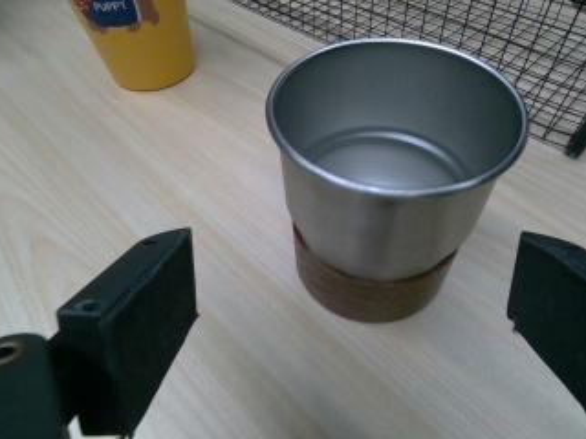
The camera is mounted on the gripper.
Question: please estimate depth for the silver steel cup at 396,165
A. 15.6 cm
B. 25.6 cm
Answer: A

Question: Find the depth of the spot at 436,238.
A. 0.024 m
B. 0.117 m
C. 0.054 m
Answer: B

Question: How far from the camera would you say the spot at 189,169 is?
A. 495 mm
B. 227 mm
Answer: B

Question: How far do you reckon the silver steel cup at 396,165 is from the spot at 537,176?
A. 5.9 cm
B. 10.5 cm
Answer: B

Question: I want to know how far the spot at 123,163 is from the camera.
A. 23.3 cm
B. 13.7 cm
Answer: A

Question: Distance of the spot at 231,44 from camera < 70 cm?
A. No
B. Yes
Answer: B

